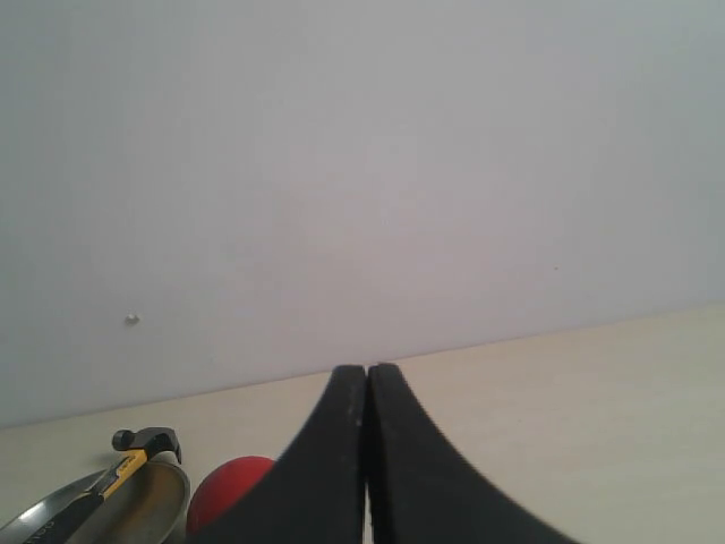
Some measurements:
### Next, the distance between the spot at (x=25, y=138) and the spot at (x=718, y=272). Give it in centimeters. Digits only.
79.4

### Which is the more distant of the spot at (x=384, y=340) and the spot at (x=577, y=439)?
spot at (x=384, y=340)

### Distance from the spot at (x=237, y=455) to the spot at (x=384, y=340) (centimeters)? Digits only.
21.7

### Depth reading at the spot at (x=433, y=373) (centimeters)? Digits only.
63.2

